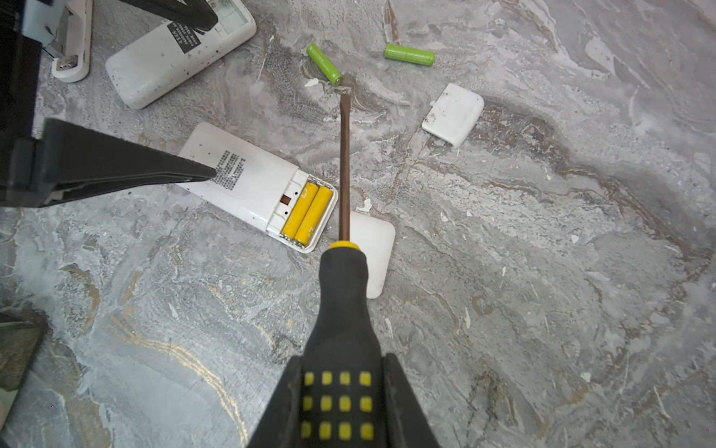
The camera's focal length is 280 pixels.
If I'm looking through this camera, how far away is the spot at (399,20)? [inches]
Looks like 10.2 in.
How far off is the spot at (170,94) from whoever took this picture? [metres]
It's roughly 0.240 m from the lens.
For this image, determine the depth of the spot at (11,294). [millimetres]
Roughly 201 mm.
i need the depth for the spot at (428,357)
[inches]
Depth: 7.8 in.
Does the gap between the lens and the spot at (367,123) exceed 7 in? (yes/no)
Yes
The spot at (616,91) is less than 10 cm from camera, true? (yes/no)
No
